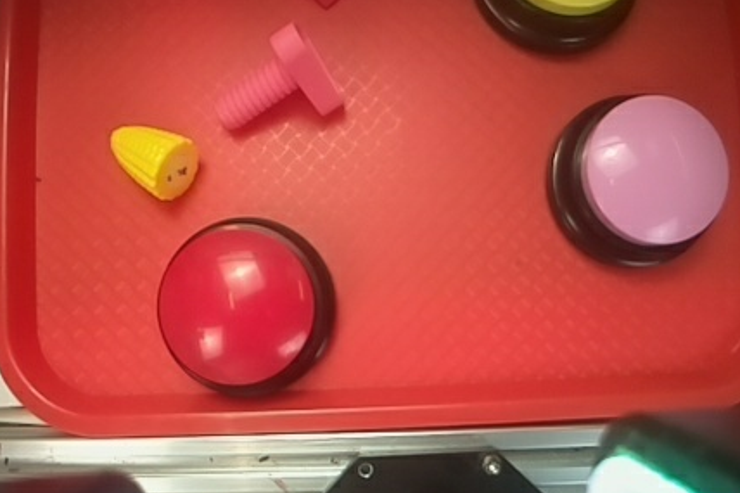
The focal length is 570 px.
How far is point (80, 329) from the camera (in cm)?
28.7
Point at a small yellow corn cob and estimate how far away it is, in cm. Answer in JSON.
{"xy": [154, 161], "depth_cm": 26.1}
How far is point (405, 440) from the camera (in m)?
0.284
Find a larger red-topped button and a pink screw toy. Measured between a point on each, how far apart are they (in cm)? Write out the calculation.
Larger red-topped button: pixel (241, 307), depth ~ 25.6 cm
Pink screw toy: pixel (280, 76), depth ~ 26.9 cm
Difference in the image plane ~ 11.0 cm
Depth difference = 26.9 - 25.6 = 1.3 cm
Distance = sqrt(difference in the image plane**2 + depth difference**2) = sqrt(11.0**2 + 1.3**2) = 11.1 cm
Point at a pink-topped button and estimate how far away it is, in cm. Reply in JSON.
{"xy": [650, 179], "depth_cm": 26.4}
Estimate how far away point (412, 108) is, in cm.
29.5
